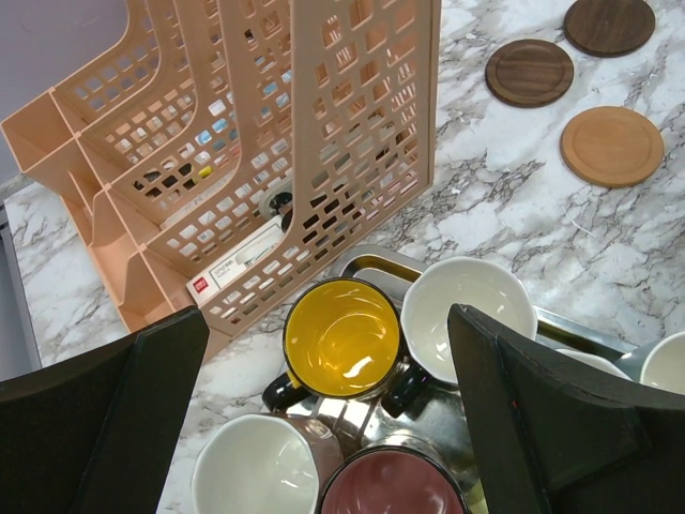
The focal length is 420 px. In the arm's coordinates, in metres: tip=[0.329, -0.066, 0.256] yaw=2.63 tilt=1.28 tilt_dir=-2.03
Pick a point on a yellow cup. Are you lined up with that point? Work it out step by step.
Yellow cup: at (344, 332)
Spot straight below the gripper: (385, 388)
Error right in the picture ≈ -0.034 m
Error up in the picture ≈ 0.050 m
Picture right, in the arm's axes = (cos(yaw), sin(yaw)) = (cos(2.63), sin(2.63)) = (-0.872, 0.490)
Picture up, in the arm's axes = (-sin(yaw), cos(yaw)) = (-0.490, -0.872)
Move = error right × picture right + error up × picture up = -0.034 × (-0.872, 0.490) + 0.050 × (-0.490, -0.872) = (0.005, -0.060) m
Goal = tip + move = (0.329, -0.066) + (0.005, -0.060) = (0.334, -0.126) m
Distance to move = √(0.005² + (-0.060)²) = 0.060 m
Lined up (within 0.02 m)? 0.060 ≥ 0.02, so no
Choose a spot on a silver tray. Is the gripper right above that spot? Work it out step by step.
Silver tray: at (434, 420)
Spot straight below the gripper: (385, 388)
Error right in the picture ≈ 0.040 m
Error up in the picture ≈ -0.027 m
Picture right, in the arm's axes = (cos(yaw), sin(yaw)) = (cos(2.63), sin(2.63)) = (-0.872, 0.490)
Picture up, in the arm's axes = (-sin(yaw), cos(yaw)) = (-0.490, -0.872)
Move = error right × picture right + error up × picture up = 0.040 × (-0.872, 0.490) + (-0.027) × (-0.490, -0.872) = (-0.022, 0.043) m
Goal = tip + move = (0.329, -0.066) + (-0.022, 0.043) = (0.307, -0.023) m
Distance to move = √((-0.022)² + 0.043²) = 0.048 m
Lined up (within 0.02 m)? 0.048 ≥ 0.02, so no
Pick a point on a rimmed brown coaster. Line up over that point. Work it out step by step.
Rimmed brown coaster: at (612, 147)
Spot straight below the gripper: (385, 388)
Error right in the picture ≈ 0.233 m
Error up in the picture ≈ 0.214 m
Picture right, in the arm's axes = (cos(yaw), sin(yaw)) = (cos(2.63), sin(2.63)) = (-0.872, 0.490)
Picture up, in the arm's axes = (-sin(yaw), cos(yaw)) = (-0.490, -0.872)
Move = error right × picture right + error up × picture up = 0.233 × (-0.872, 0.490) + 0.214 × (-0.490, -0.872) = (-0.308, -0.072) m
Goal = tip + move = (0.329, -0.066) + (-0.308, -0.072) = (0.021, -0.138) m
Distance to move = √((-0.308)² + (-0.072)²) = 0.316 m
Lined up before the move (within 0.02 m)? 0.316 ≥ 0.02, so no
